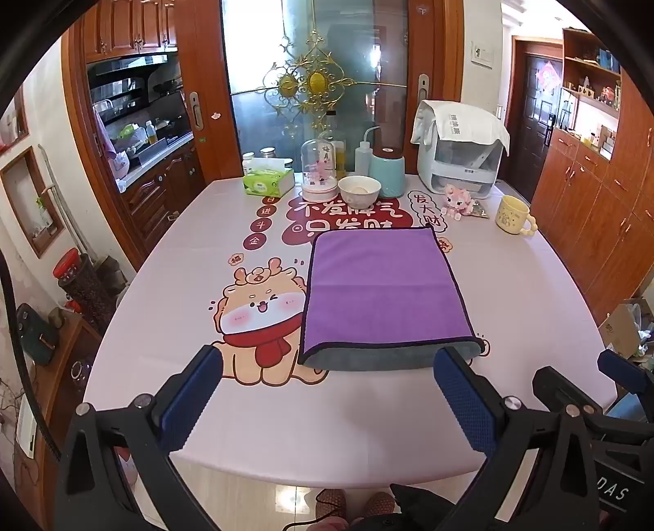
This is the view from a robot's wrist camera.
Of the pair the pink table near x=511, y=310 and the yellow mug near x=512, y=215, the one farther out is the yellow mug.
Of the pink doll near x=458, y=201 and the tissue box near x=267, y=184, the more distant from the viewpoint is the tissue box.
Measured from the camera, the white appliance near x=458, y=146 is 590 mm away.
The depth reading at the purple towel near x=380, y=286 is 451 mm.
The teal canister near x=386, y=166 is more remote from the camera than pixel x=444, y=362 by 515 mm.
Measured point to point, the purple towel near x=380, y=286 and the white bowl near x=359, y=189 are 322 mm apart.
